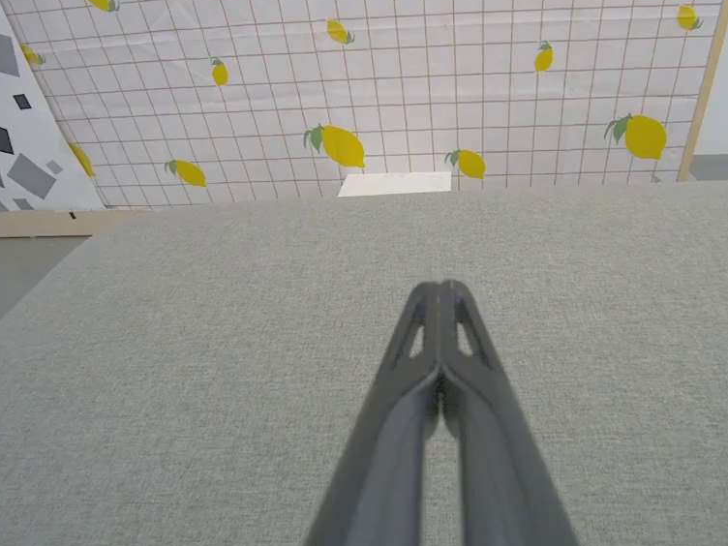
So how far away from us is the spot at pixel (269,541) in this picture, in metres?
Around 0.212 metres.
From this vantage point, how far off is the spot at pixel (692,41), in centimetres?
Around 71.0 centimetres.
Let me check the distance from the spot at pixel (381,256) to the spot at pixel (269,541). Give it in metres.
0.204 metres
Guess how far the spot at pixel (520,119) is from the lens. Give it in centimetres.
84.5 centimetres or so.
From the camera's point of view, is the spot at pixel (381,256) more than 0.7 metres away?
No.
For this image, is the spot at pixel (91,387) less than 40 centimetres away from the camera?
Yes.
